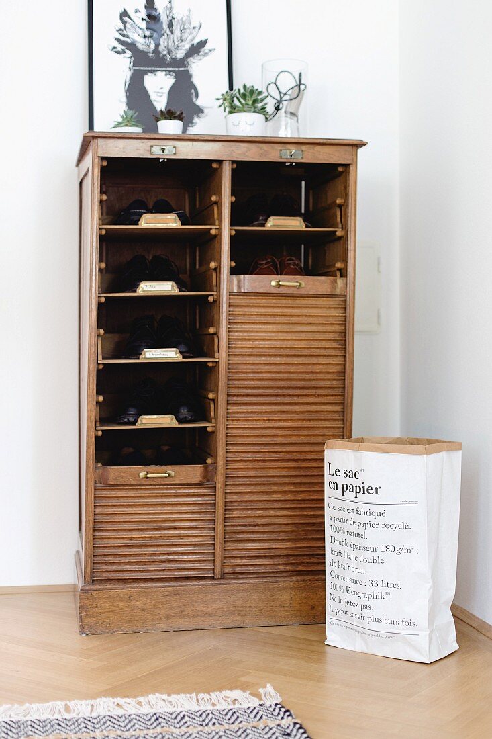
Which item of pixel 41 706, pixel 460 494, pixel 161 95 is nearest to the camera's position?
pixel 41 706

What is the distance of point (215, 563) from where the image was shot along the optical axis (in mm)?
3104

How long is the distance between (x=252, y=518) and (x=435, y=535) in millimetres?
716

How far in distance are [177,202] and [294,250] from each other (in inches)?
21.9

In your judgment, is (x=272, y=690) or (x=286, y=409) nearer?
(x=272, y=690)

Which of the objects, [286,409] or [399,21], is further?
[399,21]

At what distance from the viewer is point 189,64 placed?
354 centimetres

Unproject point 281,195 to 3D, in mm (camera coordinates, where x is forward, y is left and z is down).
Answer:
(3318, -145, -706)

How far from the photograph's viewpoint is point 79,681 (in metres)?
2.55

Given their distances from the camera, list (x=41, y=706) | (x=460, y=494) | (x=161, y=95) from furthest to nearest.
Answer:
(x=161, y=95) → (x=460, y=494) → (x=41, y=706)

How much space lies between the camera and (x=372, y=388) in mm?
3836

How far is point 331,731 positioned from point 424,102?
2565 millimetres

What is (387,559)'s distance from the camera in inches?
108

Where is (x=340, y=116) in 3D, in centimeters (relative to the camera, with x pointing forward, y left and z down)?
(378, -44, -117)

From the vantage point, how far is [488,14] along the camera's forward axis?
2969 millimetres

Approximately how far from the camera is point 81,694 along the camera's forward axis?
2449mm

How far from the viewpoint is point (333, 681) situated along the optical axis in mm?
2553

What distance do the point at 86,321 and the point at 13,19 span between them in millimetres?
1423

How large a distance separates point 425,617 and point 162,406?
1.30 m

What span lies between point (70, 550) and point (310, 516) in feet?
3.75

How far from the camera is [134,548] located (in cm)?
307

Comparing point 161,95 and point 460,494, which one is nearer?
point 460,494

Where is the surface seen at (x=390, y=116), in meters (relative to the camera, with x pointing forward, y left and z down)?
(3.83, -0.68, -1.18)
